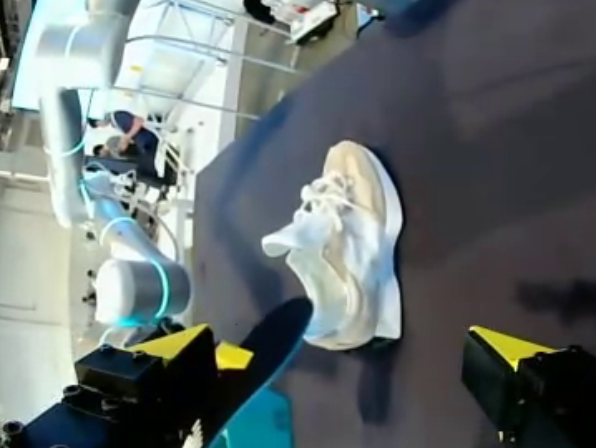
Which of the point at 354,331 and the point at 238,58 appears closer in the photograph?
the point at 354,331

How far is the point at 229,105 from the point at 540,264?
10.465ft

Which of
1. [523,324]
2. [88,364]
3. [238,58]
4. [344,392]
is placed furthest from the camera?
[238,58]

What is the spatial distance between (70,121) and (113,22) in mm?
202

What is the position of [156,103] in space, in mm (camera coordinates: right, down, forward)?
(-1992, -1612, 4389)

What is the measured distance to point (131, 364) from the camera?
0.076 meters

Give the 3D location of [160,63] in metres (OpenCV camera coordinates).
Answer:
(-1.621, -1.774, 3.493)

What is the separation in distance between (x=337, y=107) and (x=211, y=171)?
666mm

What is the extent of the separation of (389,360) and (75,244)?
7419 mm

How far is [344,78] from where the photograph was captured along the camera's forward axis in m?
0.581

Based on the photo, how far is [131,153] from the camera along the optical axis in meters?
3.669

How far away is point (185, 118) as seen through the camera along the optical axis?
430.7 cm

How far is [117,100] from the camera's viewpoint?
3.836 metres

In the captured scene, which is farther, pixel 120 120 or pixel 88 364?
pixel 120 120

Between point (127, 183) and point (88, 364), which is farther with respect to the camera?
point (127, 183)

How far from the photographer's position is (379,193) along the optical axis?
1.439ft

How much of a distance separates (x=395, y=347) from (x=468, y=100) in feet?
1.094

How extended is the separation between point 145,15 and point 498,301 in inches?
142.27

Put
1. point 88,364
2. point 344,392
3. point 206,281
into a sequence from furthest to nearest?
point 206,281 > point 344,392 > point 88,364

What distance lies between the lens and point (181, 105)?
4.308 meters

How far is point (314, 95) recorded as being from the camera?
0.655 m

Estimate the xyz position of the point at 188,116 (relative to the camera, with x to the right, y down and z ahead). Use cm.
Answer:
(-142.8, -133.6, 420.3)

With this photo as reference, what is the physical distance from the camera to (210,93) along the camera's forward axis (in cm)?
347.7
